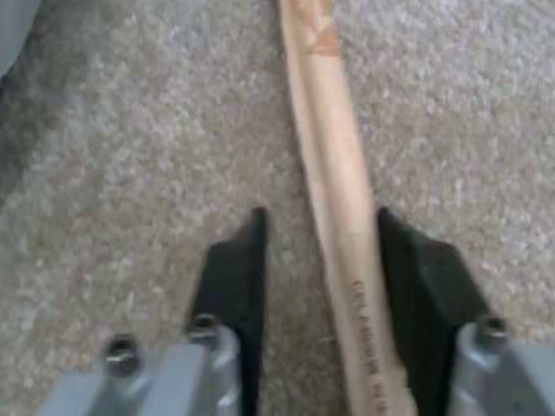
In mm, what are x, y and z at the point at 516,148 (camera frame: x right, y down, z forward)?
(97, -18, 164)

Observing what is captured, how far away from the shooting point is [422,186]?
0.16m

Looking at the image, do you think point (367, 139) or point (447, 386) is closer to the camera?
point (447, 386)

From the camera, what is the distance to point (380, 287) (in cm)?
12.2

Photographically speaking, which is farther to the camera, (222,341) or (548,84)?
(548,84)

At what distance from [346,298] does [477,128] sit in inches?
3.38

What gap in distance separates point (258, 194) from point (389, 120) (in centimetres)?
6.0

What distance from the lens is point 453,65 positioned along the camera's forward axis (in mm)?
180

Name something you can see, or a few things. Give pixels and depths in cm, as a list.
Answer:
- wooden stick (341, 220): 13.5 cm

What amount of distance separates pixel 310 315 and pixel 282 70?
0.291 feet

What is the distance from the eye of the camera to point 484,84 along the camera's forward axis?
175mm

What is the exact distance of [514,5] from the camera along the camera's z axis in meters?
0.19

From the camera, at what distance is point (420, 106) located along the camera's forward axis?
175 mm

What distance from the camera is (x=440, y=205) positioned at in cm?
16.0

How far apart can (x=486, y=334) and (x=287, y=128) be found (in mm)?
121

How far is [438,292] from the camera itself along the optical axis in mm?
93

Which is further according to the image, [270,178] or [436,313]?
[270,178]

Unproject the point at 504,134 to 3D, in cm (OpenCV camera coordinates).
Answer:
(9.3, -2.3, 16.6)
